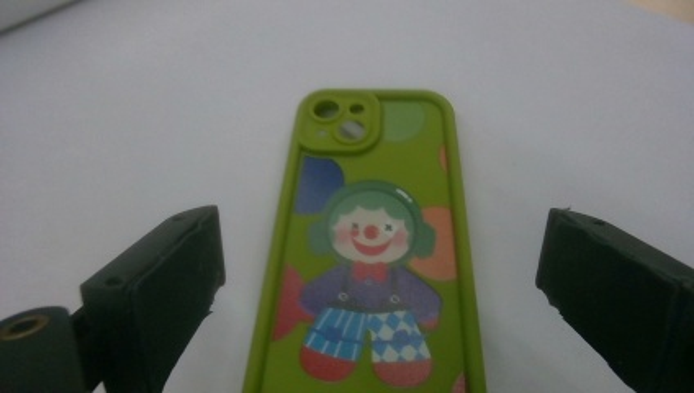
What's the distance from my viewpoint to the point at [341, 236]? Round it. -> The distance from the camera to the point at [341, 236] is 14 cm.
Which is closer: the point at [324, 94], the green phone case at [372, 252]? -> From the camera's viewpoint, the closer of the point at [324, 94] and the green phone case at [372, 252] is the green phone case at [372, 252].
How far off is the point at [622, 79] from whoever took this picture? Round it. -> The point at [622, 79] is at a depth of 19 cm.
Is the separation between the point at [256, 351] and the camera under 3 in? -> No
